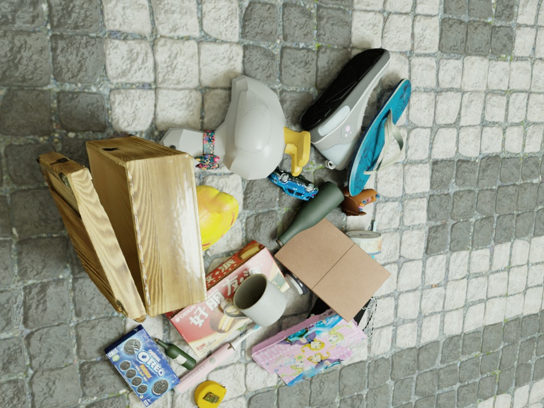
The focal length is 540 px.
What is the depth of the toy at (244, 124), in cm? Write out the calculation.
Edge pixels: (159, 142), (310, 142)
Physical size parallel to the image plane ≈ 27.9 cm
Apparent size = 310 − 159 = 151 px
Distance from the camera = focal length × physical size ÷ apparent size = 540 × 27.9 ÷ 151 = 99.8 cm
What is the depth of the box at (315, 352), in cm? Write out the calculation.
Edge pixels: (264, 369), (356, 324)
Physical size parallel to the image plane ≈ 22.6 cm
Apparent size = √((356 − 264)² + (369 − 324)²) = 102 px
Distance from the camera = focal length × physical size ÷ apparent size = 540 × 22.6 ÷ 102 = 119.6 cm
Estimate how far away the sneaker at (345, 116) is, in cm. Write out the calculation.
Edge pixels: (376, 48), (329, 169)
Physical size parallel to the image plane ≈ 27.5 cm
Apparent size = √((376 − 329)² + (169 − 48)²) = 130 px
Distance from the camera = focal length × physical size ÷ apparent size = 540 × 27.5 ÷ 130 = 114.2 cm
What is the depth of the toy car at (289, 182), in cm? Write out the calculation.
Edge pixels: (275, 169), (313, 197)
Physical size parallel to the image plane ≈ 9.8 cm
Apparent size = √((313 − 275)² + (197 − 169)²) = 47 px
Distance from the camera = focal length × physical size ÷ apparent size = 540 × 9.8 ÷ 47 = 112.6 cm
